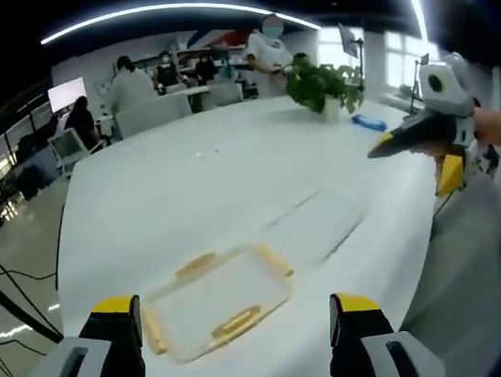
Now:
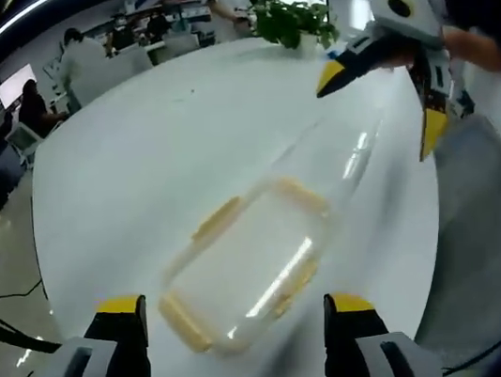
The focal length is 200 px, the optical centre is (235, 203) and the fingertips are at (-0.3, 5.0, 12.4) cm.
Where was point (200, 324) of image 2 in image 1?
[162, 334]
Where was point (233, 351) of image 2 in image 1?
[184, 359]
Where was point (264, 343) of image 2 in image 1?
[206, 360]
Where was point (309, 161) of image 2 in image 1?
[290, 231]
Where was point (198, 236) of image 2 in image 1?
[181, 274]
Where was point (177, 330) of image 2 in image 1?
[147, 333]
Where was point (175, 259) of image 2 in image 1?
[161, 286]
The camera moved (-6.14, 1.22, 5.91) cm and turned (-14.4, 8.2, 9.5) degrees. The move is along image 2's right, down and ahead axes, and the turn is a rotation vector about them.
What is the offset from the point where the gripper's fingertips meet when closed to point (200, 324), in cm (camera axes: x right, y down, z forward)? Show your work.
In image 1: (162, 334)
Lens distortion: too large to triangulate
Estimated depth: about 15.9 cm
Right of the camera: about -3.2 cm
Down from the camera: about 11.3 cm
Offset = (right, down, depth) - fingertips = (-3.2, 11.3, 15.9) - (-0.3, 5.0, 12.4) = (-2.9, 6.3, 3.5) cm
Between the fingers? no
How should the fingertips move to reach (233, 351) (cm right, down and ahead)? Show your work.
In image 1: (184, 359)
Lens distortion: too large to triangulate
Estimated depth: about 14.2 cm
Right of the camera: about -0.2 cm
Down from the camera: about 13.1 cm
Offset = (right, down, depth) - fingertips = (-0.2, 13.1, 14.2) - (-0.3, 5.0, 12.4) = (0.1, 8.1, 1.8) cm
Between the fingers? no
